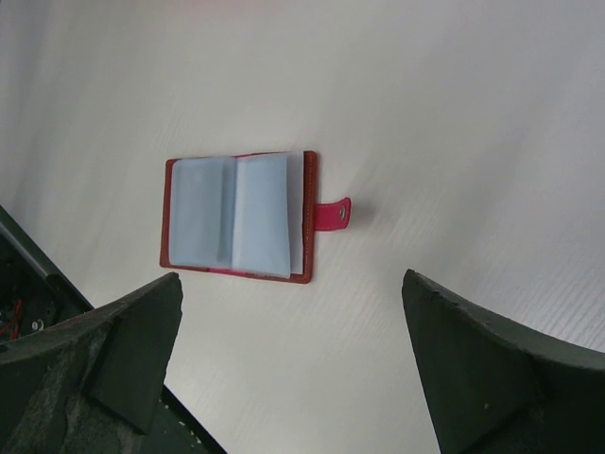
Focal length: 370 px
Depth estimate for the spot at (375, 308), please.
10.6 inches

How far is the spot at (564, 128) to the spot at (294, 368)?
9.9 inches

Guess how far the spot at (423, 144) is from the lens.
10.2 inches

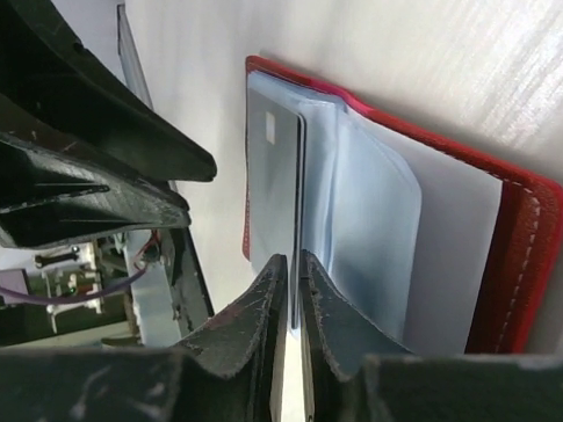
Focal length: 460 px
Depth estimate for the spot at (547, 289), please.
3.5 inches

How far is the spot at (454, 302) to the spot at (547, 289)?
0.9 inches

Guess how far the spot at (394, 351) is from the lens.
2.9 inches

